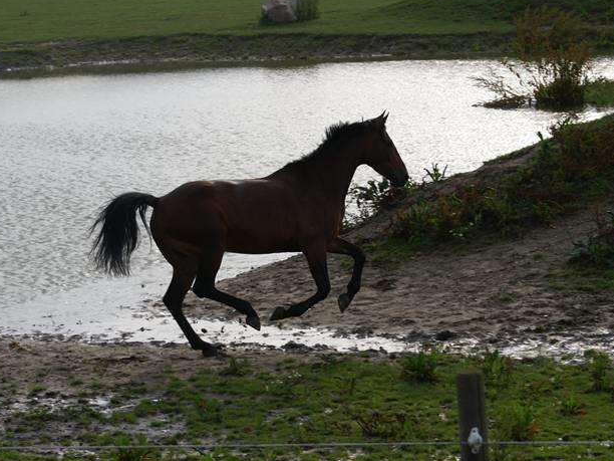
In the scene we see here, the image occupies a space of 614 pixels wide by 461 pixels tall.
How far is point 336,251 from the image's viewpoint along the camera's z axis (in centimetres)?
2084

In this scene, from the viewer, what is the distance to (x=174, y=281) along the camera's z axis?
64.6 ft

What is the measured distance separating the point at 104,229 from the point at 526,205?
708cm

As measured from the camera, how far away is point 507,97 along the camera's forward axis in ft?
156

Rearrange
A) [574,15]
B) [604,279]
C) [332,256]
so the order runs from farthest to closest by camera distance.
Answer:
[574,15] → [332,256] → [604,279]

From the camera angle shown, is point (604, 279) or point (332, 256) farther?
point (332, 256)

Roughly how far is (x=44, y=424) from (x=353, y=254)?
5240 mm

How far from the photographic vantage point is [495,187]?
2672cm

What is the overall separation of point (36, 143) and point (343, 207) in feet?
97.0

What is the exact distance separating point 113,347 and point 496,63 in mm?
41906

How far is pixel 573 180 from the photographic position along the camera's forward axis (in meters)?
26.5

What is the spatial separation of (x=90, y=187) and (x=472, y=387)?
28.8 m

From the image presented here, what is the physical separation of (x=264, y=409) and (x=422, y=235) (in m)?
9.59

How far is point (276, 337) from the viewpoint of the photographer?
69.4 ft

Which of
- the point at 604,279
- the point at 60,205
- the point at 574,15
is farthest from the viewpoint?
the point at 574,15

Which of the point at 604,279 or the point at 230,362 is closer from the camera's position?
the point at 230,362

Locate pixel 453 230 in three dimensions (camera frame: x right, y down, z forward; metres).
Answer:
(1.62, 0.00, 25.30)

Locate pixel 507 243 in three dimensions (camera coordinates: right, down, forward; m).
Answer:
(2.16, 0.14, 24.77)

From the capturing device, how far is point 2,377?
61.7 feet

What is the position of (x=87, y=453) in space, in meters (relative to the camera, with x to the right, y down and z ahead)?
(-1.43, 1.45, 14.89)

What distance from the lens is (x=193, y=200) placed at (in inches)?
762

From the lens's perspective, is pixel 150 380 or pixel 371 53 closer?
pixel 150 380

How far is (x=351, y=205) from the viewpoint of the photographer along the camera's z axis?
32.1 meters
